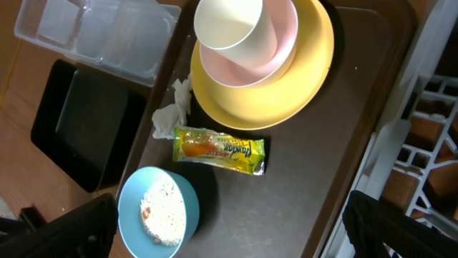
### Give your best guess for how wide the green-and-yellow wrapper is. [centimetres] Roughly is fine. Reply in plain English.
About 4 cm.

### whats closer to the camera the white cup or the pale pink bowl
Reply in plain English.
Should be the white cup.

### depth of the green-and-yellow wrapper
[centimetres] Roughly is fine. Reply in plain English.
Somewhere near 31 cm.

